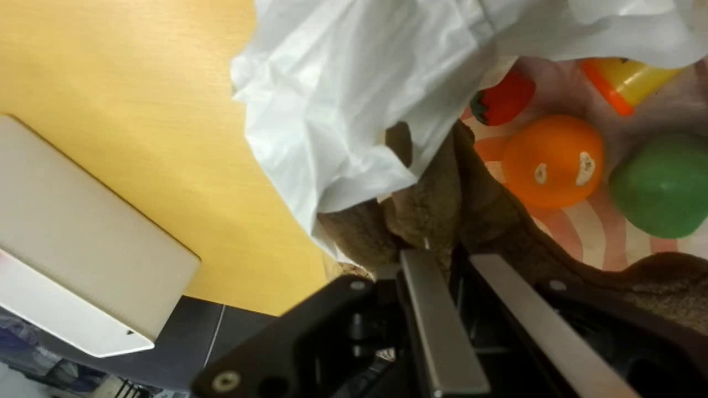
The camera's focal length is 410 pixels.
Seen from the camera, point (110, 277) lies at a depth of 25 in.
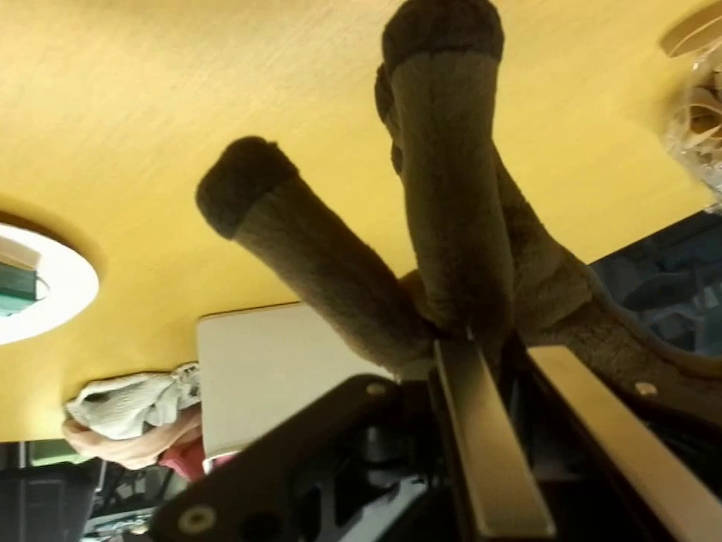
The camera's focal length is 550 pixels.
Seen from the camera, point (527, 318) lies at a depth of 7 in.
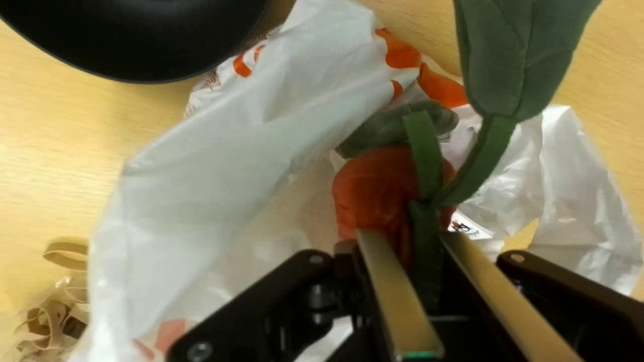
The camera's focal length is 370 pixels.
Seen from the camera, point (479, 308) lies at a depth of 4 in.
